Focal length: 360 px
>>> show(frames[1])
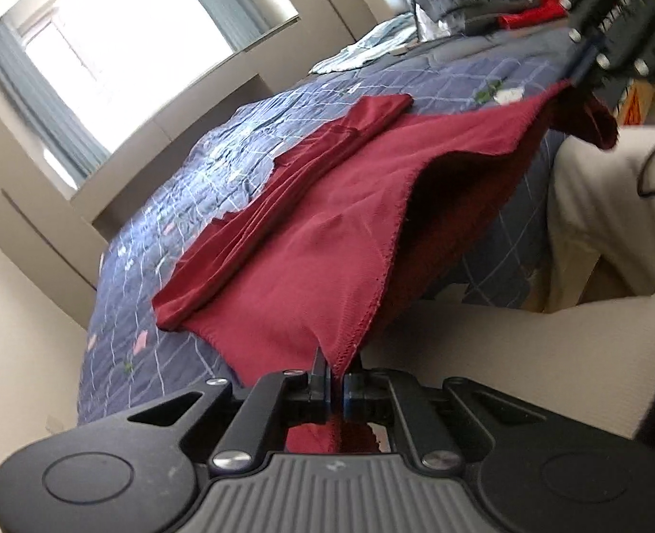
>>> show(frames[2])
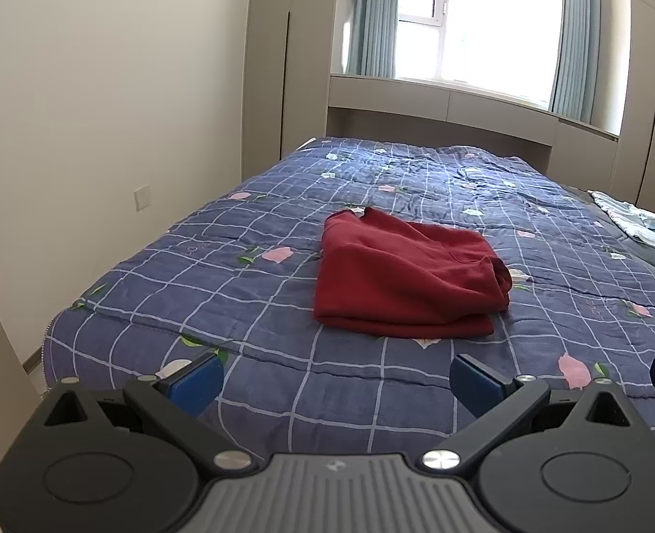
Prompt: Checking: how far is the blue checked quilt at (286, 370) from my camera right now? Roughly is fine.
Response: 12 inches

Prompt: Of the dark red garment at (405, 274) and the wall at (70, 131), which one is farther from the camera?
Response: the wall

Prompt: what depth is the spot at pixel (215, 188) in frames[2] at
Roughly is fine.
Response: 77 inches

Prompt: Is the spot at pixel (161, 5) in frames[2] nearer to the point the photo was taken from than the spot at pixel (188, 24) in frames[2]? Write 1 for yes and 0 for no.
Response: 1

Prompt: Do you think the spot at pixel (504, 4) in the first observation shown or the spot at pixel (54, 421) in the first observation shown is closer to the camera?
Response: the spot at pixel (504, 4) in the first observation shown

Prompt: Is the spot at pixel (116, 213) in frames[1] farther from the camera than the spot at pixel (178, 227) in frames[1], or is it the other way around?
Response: the spot at pixel (116, 213) in frames[1]

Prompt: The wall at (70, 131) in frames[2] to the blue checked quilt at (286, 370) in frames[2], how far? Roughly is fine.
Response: 46 inches

